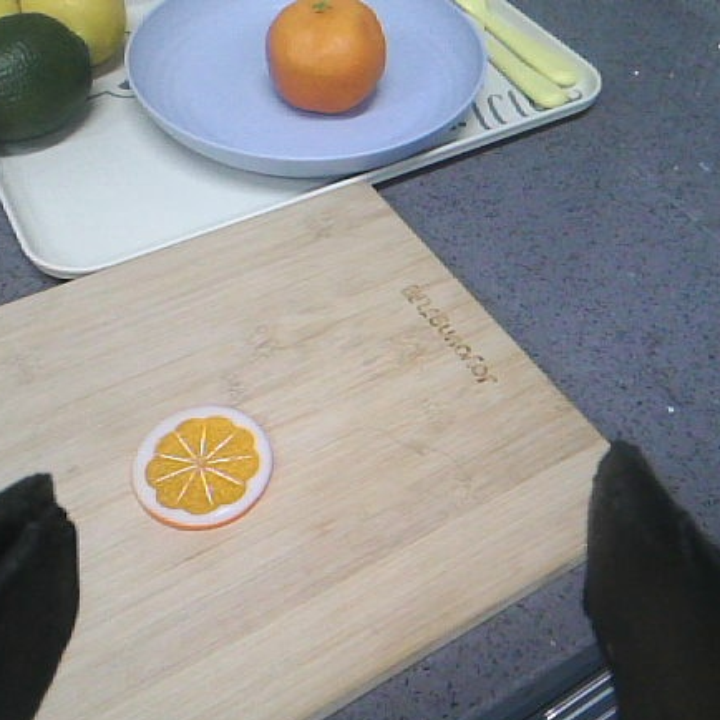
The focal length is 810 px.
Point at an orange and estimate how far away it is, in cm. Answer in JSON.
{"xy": [325, 45], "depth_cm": 47.4}
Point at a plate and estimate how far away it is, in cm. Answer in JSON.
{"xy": [196, 70], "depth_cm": 55.4}
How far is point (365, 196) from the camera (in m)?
0.452
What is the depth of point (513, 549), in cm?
32.1
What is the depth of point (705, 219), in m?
0.458
